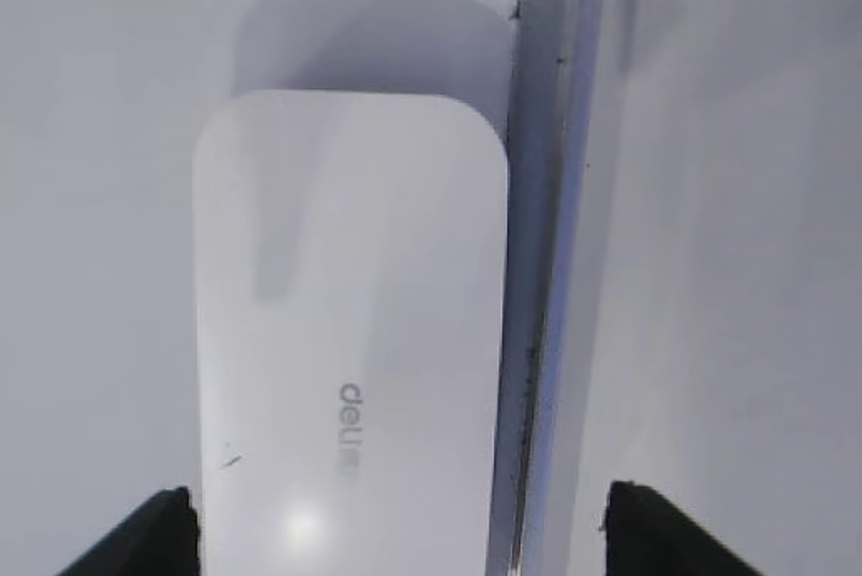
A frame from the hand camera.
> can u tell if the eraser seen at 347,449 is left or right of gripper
left
